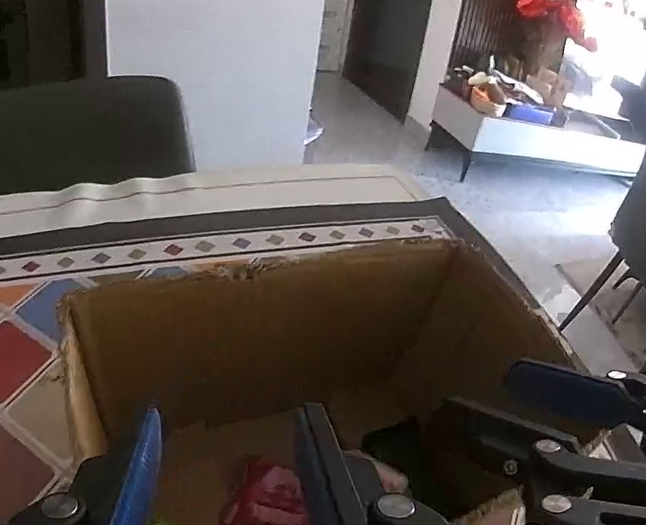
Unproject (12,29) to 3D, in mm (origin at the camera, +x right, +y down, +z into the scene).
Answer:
(-910, -753, 1127)

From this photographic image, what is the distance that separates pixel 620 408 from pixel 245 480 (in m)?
0.221

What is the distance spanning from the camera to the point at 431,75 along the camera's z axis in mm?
2547

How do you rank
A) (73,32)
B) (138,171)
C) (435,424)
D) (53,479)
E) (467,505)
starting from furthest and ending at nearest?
(73,32)
(138,171)
(467,505)
(53,479)
(435,424)

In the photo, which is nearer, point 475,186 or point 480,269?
point 480,269

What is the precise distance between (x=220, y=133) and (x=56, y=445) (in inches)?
48.27

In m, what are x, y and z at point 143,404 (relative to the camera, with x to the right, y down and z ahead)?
(-0.106, 0.086, 0.264)

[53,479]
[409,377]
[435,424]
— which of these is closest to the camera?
[435,424]

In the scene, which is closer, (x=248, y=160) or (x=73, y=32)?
(x=73, y=32)

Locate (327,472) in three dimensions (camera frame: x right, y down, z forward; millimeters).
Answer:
(2, 42, 90)

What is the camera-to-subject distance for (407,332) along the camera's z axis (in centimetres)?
32.9

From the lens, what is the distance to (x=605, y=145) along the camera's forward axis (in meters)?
2.641

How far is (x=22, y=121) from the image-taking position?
1.616ft

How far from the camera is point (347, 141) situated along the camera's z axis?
2.548 m

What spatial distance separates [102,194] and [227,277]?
0.372 m

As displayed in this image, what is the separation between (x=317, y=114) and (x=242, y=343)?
8.805 ft

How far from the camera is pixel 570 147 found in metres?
2.533

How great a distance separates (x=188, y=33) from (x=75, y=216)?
34.51 inches

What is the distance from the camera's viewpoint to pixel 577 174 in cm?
294.2

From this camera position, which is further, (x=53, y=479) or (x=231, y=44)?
(x=231, y=44)

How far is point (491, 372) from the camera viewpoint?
279 mm

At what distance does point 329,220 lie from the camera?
557 mm

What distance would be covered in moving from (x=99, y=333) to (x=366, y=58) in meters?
3.547
